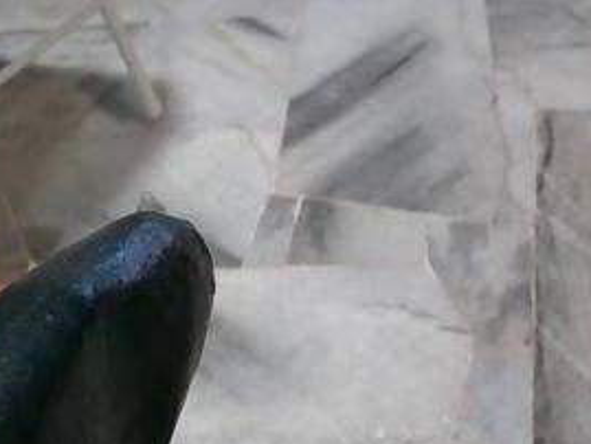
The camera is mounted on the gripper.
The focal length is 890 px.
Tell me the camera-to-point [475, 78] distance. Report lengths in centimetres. 135.6 cm.
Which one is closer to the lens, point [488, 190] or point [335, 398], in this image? That's point [335, 398].
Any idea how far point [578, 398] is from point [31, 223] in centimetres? Roughly 71.4 cm in a straight line.
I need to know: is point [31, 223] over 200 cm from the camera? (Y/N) N
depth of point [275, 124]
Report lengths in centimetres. I'd say 130.6 cm.
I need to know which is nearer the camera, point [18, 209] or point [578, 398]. Point [578, 398] is the nearer one.
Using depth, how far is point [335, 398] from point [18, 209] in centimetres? Roughly 51.5 cm.
